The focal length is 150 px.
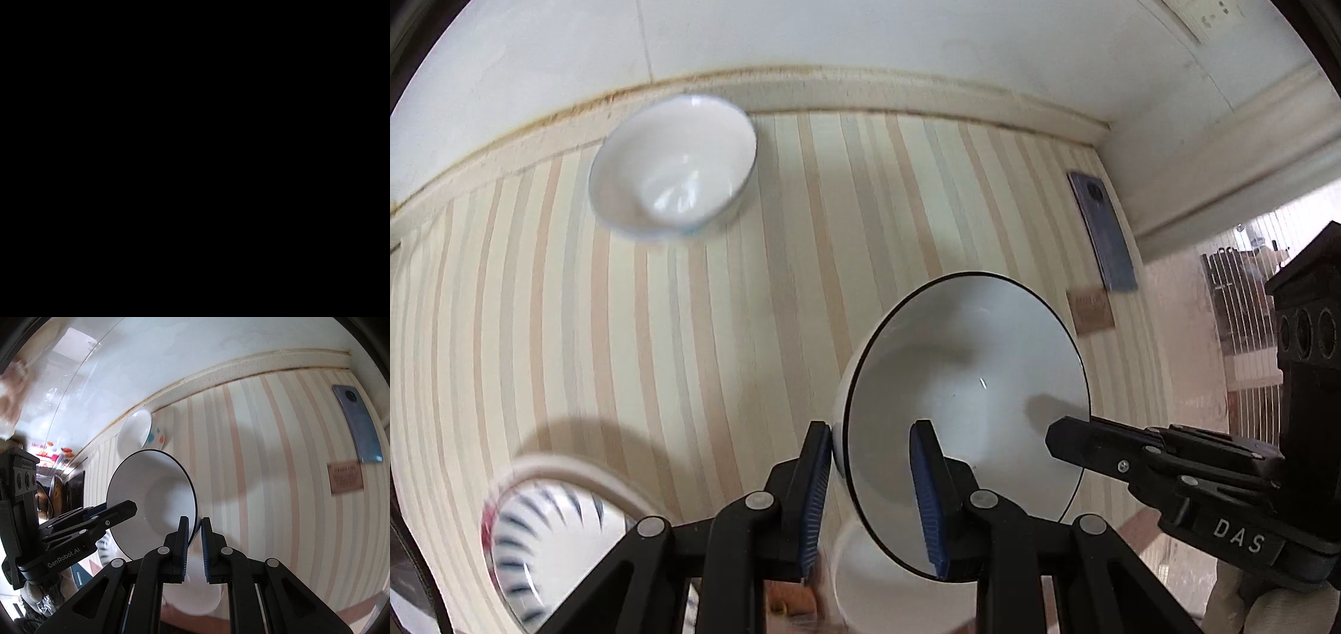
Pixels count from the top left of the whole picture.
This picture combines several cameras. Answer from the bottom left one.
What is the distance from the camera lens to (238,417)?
24.2cm

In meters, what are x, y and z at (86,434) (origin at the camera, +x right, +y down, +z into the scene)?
(-0.380, -0.166, 0.410)

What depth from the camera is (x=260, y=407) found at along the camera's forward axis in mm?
223

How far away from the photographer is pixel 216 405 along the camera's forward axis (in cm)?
26.6

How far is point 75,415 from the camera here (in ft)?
0.974

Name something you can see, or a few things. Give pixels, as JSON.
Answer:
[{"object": "small brown card", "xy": [346, 478]}, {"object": "blue-grey phone", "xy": [358, 424]}]

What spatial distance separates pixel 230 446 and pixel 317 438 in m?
0.152

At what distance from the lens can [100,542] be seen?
0.348 m

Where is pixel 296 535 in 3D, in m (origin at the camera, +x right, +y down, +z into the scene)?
(0.151, 0.078, 0.175)

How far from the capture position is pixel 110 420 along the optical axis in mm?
371

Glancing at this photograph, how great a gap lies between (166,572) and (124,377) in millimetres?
329

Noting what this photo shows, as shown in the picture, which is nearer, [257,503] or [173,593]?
[257,503]

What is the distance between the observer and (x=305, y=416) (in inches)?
7.15

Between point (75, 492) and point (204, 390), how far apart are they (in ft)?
2.302

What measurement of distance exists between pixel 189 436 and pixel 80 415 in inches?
12.77

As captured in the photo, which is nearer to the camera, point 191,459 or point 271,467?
point 271,467

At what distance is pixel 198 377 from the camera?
0.250 m

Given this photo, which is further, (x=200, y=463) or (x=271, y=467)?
(x=200, y=463)
